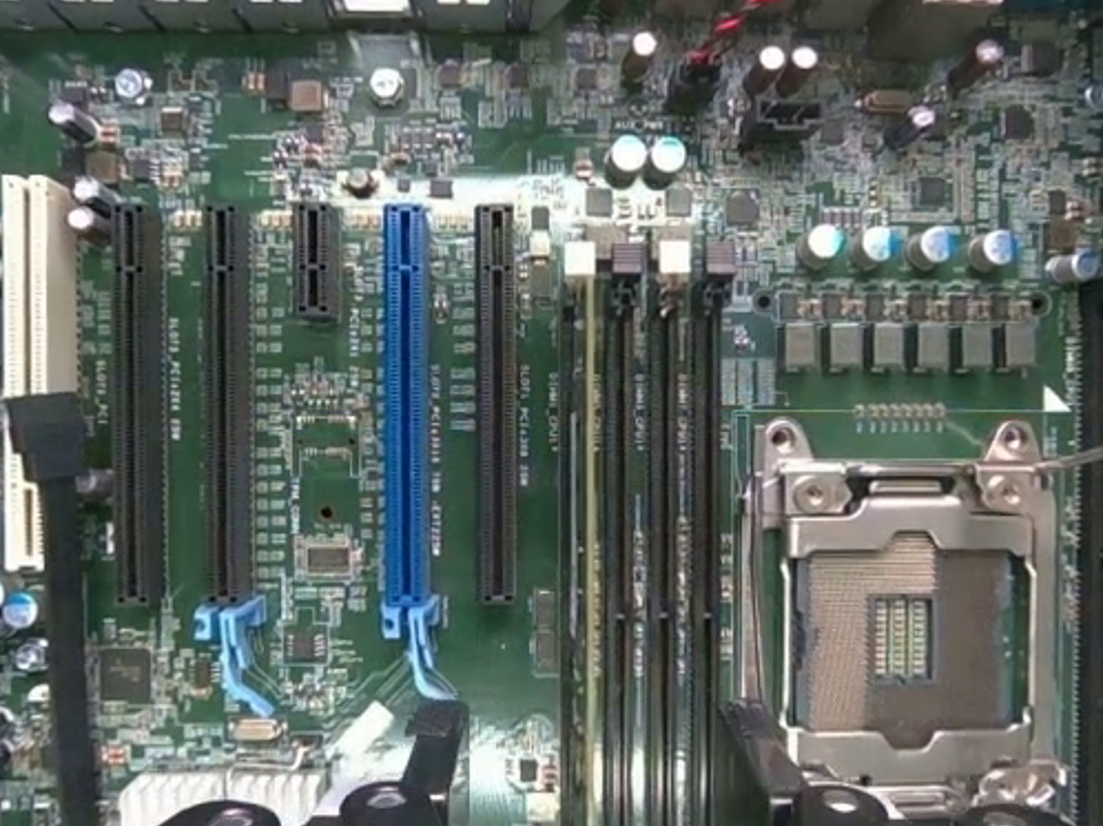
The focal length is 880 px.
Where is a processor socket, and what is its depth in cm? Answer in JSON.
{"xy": [918, 565], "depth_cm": 20.4}
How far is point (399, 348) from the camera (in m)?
0.194
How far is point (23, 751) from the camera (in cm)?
20.2
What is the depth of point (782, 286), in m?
0.205
